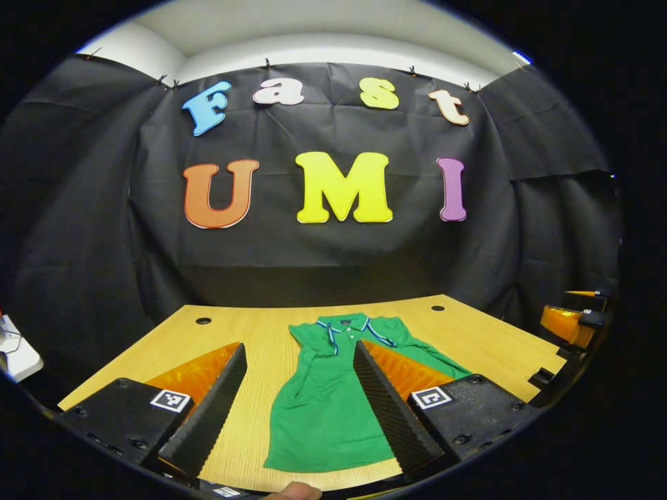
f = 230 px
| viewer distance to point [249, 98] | 699 millimeters |
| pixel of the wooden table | [256, 347] |
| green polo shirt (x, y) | [322, 410] |
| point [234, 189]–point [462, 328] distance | 910 millimeters |
